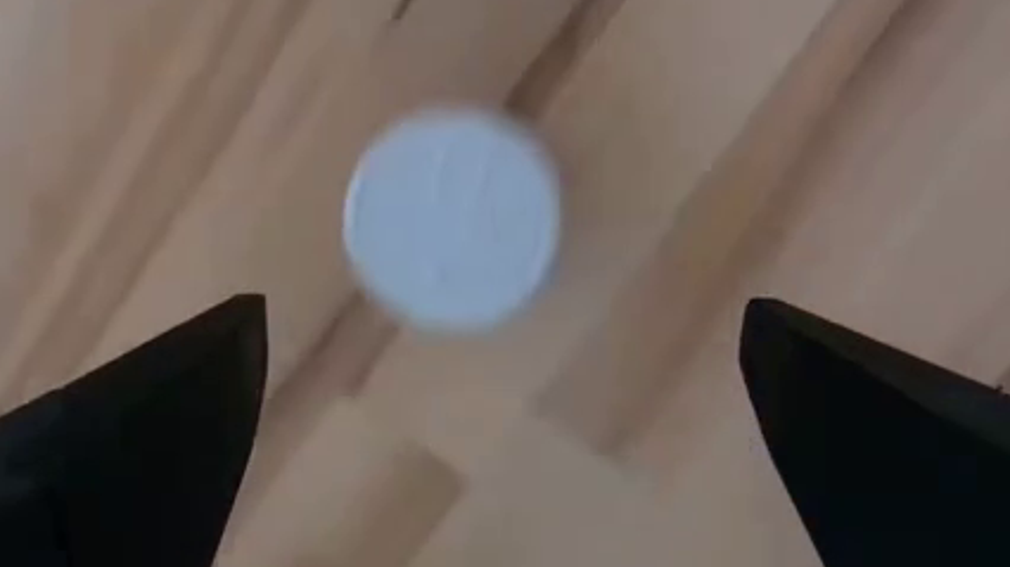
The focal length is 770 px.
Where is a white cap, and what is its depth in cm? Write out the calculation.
Position in the image: (454, 198)
Edges: (451, 110), (451, 330)
Span in the image = 330 - 110 = 220 px
Real span ~ 3.8 cm
Distance from the camera = focal length * real span / span in the image = 770 * 3.8 / 220 = 13.3 cm
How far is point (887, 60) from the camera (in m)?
0.190
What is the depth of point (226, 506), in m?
0.091
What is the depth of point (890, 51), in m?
0.190
